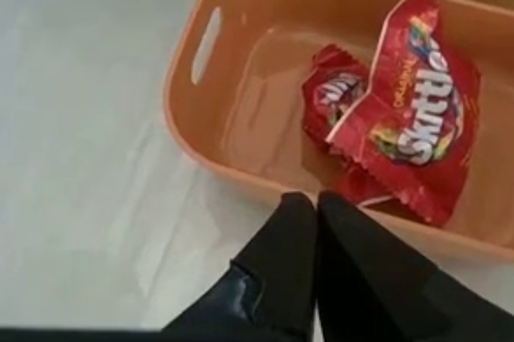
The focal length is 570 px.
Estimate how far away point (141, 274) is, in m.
0.228
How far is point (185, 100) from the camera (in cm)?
20.6
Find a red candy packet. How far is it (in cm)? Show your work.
Pixel: (404, 132)
Edges: (369, 80), (474, 132)
Size in pixels = √((474 - 369)² + (132 - 80)²) = 117 px
Physical size ≈ 4.5 cm
Depth = focal length × physical size / size in pixels = 570 × 4.5 / 117 = 21.9 cm
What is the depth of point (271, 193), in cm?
19.4
